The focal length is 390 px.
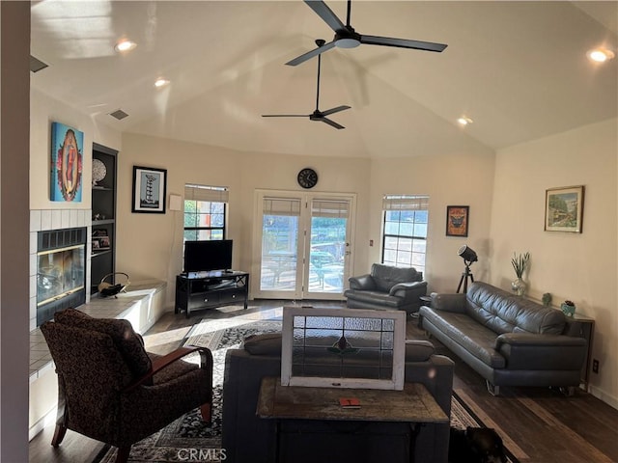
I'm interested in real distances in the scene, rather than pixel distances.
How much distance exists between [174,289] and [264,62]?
3.65 meters

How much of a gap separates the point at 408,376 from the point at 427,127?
4495 mm

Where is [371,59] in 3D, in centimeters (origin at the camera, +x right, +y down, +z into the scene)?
(78, -215, 486)

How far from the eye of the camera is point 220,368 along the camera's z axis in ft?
12.9

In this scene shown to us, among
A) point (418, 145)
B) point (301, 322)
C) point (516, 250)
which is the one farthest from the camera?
point (418, 145)

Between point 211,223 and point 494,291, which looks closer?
point 494,291

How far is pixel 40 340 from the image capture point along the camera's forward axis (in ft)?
10.7

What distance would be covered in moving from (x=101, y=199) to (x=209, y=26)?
2.92 meters

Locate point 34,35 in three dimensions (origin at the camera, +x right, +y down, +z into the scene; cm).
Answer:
(-193, -138, 274)

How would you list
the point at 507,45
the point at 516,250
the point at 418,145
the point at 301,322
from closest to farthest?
the point at 301,322 < the point at 507,45 < the point at 516,250 < the point at 418,145

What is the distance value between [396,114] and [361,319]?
175 inches

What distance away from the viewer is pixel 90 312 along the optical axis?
419 cm

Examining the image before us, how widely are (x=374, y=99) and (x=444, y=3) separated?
2.53 metres

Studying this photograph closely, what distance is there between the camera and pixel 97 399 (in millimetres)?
2336

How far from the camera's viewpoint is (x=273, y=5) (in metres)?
3.78

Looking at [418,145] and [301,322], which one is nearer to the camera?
[301,322]

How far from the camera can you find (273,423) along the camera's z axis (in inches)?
90.7

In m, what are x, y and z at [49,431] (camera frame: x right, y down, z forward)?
(-1.86, 1.44, 2.80)

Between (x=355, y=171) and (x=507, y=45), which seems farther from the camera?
(x=355, y=171)

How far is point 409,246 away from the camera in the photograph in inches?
271

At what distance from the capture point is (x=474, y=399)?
3.58m

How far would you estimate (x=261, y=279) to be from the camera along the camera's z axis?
279 inches

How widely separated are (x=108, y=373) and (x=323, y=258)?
5182mm
